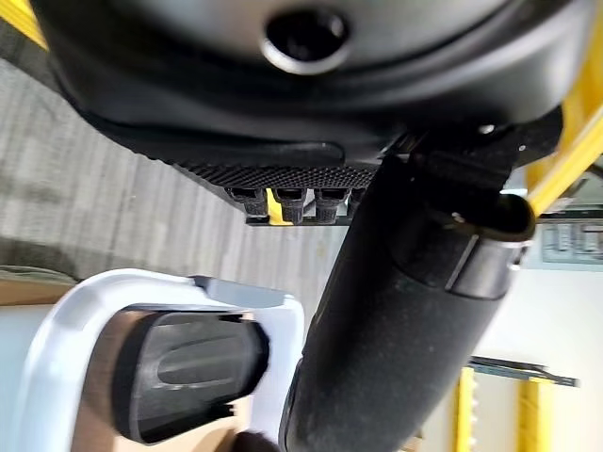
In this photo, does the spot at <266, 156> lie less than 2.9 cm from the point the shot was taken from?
No
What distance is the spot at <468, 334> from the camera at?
Around 6.8 cm
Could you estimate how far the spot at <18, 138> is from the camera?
Around 48.0 cm
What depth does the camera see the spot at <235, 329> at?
Around 43.8 cm
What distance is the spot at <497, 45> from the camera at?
Around 4.2 cm
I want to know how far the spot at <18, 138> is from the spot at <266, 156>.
Around 67.2 cm
